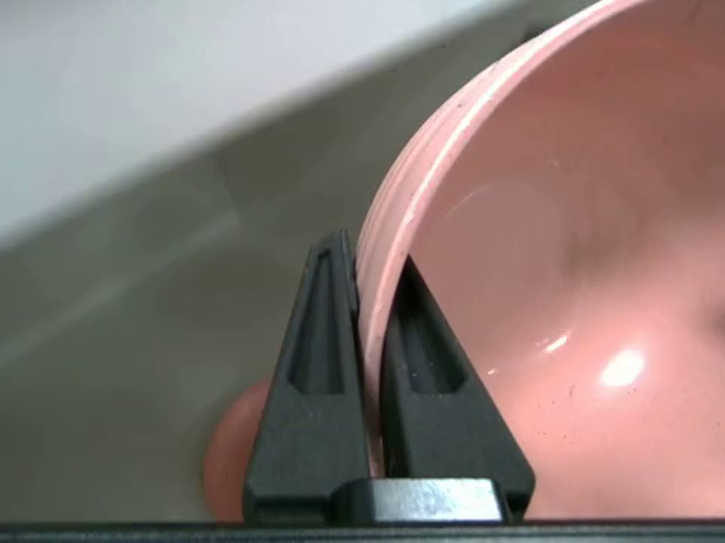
Operator: From the camera's viewpoint, is point x=160, y=477 closer in than point x=595, y=465?
Robot: no
Operator: depth from camera for point x=648, y=362
(in cm) Reply in plain English.
Robot: Point x=648, y=362 lies at roughly 17.2 cm from the camera.
Operator: If I'm looking through this camera, how far away is point x=613, y=141? (in cm) Reply in plain English.
Robot: Measured from the camera, point x=613, y=141 is 15.1 cm away.
Operator: Estimate the camera's range to point x=539, y=355. (in cm) Reply in plain English.
Robot: From where the picture was taken, point x=539, y=355 is about 17.2 cm away.
Operator: depth from camera for point x=583, y=424
(in cm) Reply in plain English.
Robot: Point x=583, y=424 is at a depth of 16.6 cm.
Operator: How far is point x=539, y=355 located from point x=613, y=141? (in cm) Reply in plain English.
Robot: In the real scene, point x=539, y=355 and point x=613, y=141 are separated by 7.1 cm, point to point.
